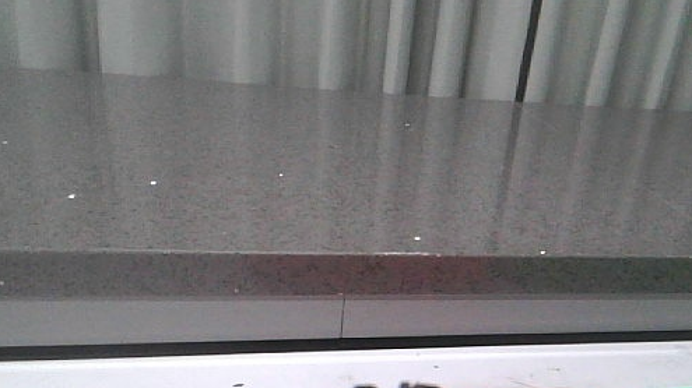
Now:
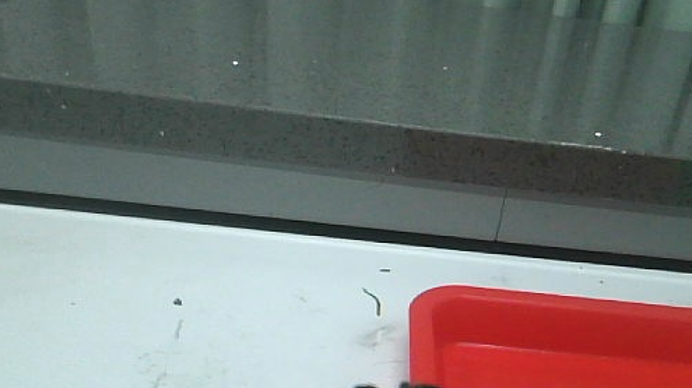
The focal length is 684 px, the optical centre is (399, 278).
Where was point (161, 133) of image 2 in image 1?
[1, 283]
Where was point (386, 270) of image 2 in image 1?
[239, 384]
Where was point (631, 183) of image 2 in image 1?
[449, 279]
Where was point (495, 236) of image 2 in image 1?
[340, 334]
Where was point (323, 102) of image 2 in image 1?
[163, 234]
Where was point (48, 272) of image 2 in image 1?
out of view
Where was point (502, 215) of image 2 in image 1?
[344, 315]
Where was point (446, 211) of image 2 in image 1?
[291, 319]
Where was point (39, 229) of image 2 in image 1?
out of view
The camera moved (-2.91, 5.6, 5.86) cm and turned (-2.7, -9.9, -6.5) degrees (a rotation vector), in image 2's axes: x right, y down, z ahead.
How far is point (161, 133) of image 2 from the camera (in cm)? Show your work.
Same point in image 1: (1, 283)
Lens distortion: small
With the camera's turn undone = (1, 283) rotated by (2.7, 9.9, 6.5) degrees = (149, 216)
Shift in y = 216 - 133 = 83 px
Pixels from centre = 216 - 278 = -62 px
Depth = (focal length * move down - pixels from centre * move ahead) / shift = (684 * 5.6 - (-62) * 5.86) / 83 = (3830.4 - (-363.32)) / 83 = 4193.72 / 83 = 50.5 cm
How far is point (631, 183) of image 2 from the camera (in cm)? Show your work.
Same point in image 1: (449, 279)
Lens distortion: small
With the camera's turn undone = (449, 279) rotated by (2.7, 9.9, 6.5) degrees = (572, 259)
Shift in y = 259 - 183 = 76 px
Pixels from centre = 259 - 278 = -19 px
Depth = (focal length * move down - pixels from centre * move ahead) / shift = (684 * 5.6 - (-19) * 5.86) / 76 = (3830.4 - (-111.34)) / 76 = 3941.74 / 76 = 51.9 cm
